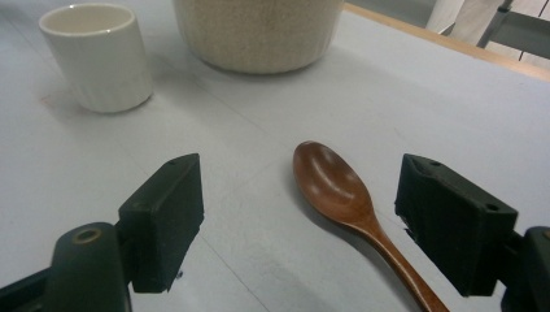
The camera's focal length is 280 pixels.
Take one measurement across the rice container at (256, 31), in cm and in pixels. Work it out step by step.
Actual span ≈ 14.9 cm
Opposite edges: (183, 37), (332, 37)
Span in pixels = 332 − 183 = 149 px
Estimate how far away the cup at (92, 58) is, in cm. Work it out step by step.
Actual span ≈ 6.2 cm
Opposite edges: (63, 73), (140, 35)
Span in pixels = √((140 − 63)² + (73 − 35)²) = 86 px
Depth = focal length × actual span ÷ span in pixels = 280 × 6.2 ÷ 86 = 20.2 cm
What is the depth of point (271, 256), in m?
0.160
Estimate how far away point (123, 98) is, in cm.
22.6
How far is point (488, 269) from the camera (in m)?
0.069
